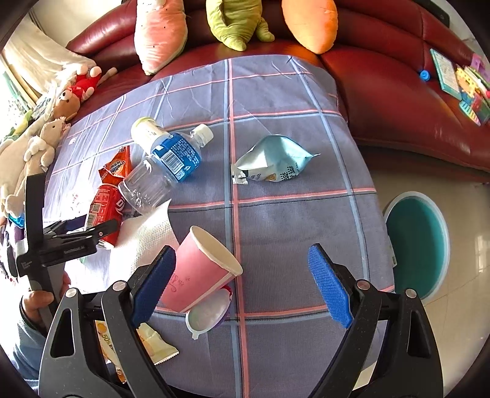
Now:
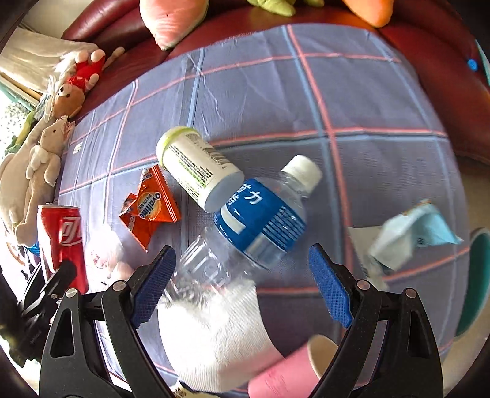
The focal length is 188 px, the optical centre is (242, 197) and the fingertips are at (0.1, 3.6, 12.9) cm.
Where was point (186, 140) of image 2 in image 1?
[147, 122]
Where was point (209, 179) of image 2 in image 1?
[154, 136]
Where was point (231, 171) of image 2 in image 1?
[166, 133]
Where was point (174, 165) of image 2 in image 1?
[139, 134]
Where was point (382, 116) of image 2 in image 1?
[273, 106]
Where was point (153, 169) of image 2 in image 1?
[126, 147]
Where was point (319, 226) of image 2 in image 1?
[215, 165]
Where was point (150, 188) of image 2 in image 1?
[120, 158]
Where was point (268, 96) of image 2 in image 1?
[201, 104]
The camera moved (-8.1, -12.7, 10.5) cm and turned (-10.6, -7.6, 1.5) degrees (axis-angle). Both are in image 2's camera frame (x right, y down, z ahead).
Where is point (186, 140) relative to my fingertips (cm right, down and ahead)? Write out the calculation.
In image 1: (147, 122)
Lens distortion: too large to triangulate
Estimated depth ≈ 17.2 cm
Right of the camera ≈ -5.4 cm
Down from the camera ≈ -5.5 cm
From the fingertips = (right, down, depth) − fingertips = (-5.4, -5.5, 17.2) − (0.1, 3.6, 12.9) = (-5.5, -9.1, 4.3) cm
Would closing now pinch that exact spot? no
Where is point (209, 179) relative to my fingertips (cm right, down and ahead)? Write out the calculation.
In image 1: (154, 136)
Lens distortion: too large to triangulate
Estimated depth ≈ 15.5 cm
Right of the camera = (x − centre x) × depth ÷ focal length = (209 − 242) × 15.5 ÷ 188 = -2.7 cm
Down from the camera = (y − centre y) × depth ÷ focal length = (179 − 197) × 15.5 ÷ 188 = -1.5 cm
From the fingertips = (right, down, depth) − fingertips = (-2.7, -1.5, 15.5) − (0.1, 3.6, 12.9) = (-2.8, -5.1, 2.6) cm
Would closing now pinch that exact spot? no
